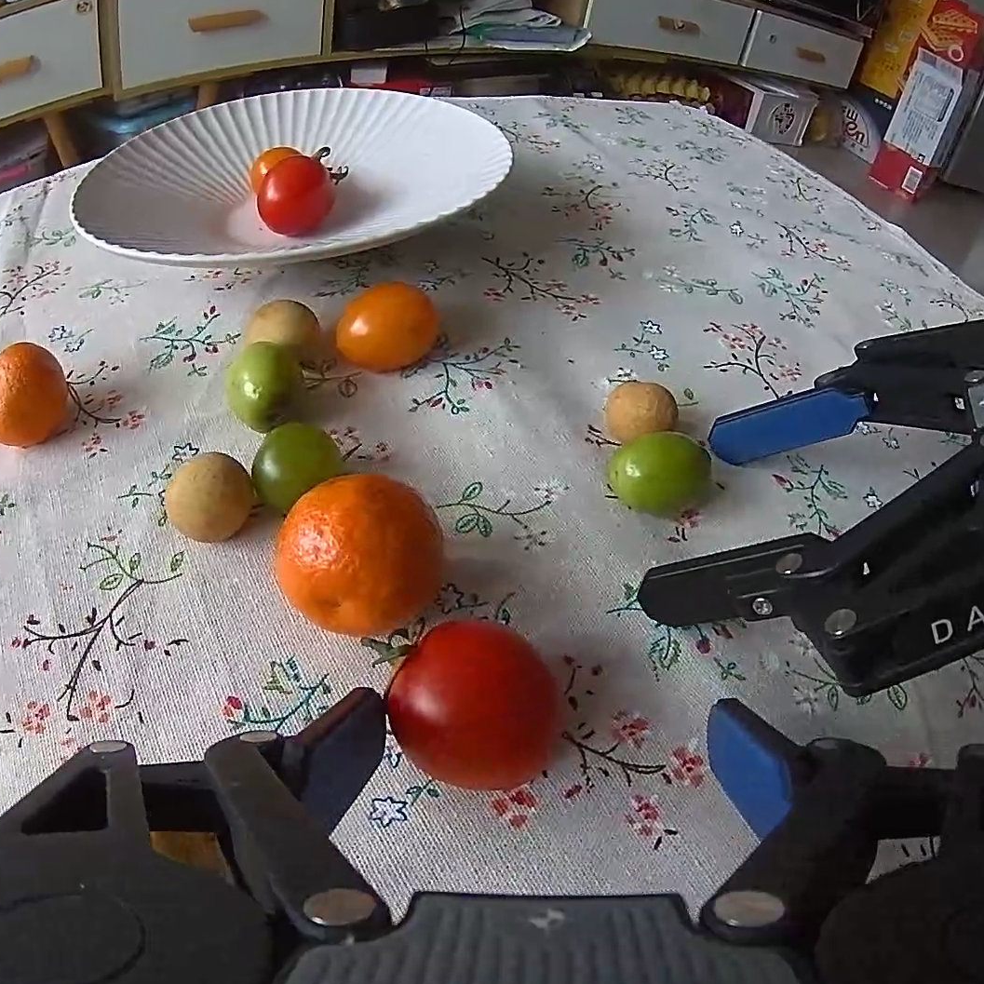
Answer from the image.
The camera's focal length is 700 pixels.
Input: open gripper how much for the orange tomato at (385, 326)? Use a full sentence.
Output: The real width of the orange tomato at (385, 326) is roughly 0.039 m.
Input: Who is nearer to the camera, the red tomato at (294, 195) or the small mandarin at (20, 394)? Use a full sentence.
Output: Of the red tomato at (294, 195) and the small mandarin at (20, 394), the camera is closer to the small mandarin.
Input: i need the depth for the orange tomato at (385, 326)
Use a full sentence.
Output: The distance from the camera to the orange tomato at (385, 326) comes out to 0.228 m.
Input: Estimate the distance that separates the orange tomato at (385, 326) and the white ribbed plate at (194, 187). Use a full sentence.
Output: The segment joining the orange tomato at (385, 326) and the white ribbed plate at (194, 187) has a length of 0.169 m.
